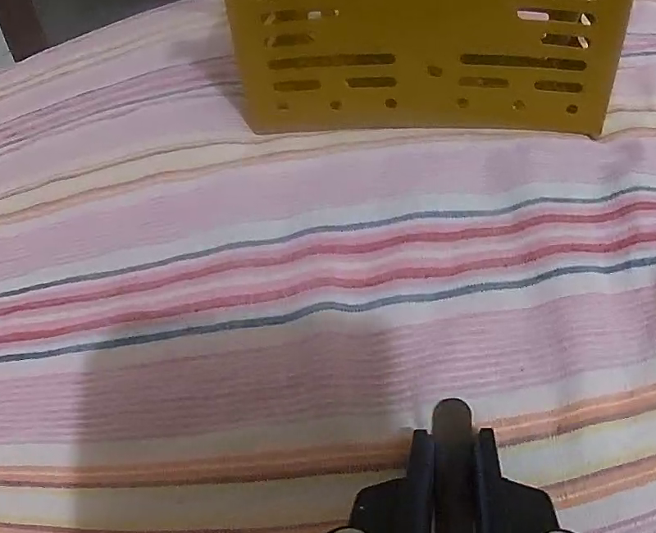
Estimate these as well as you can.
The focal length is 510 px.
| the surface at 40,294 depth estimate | 17.9 centimeters. |
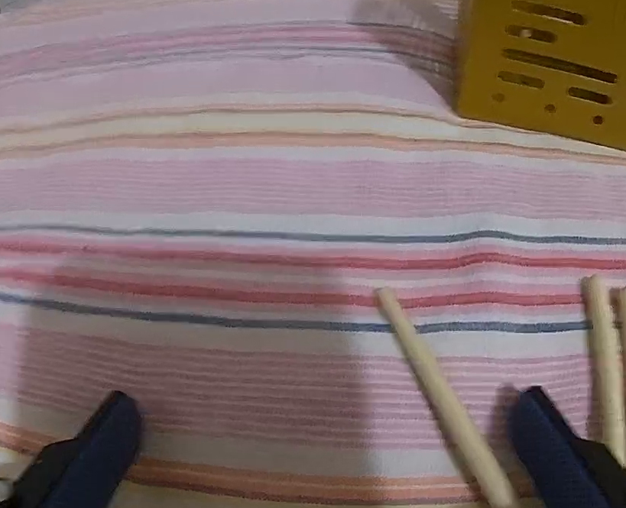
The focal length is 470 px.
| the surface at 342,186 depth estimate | 15.8 centimeters. |
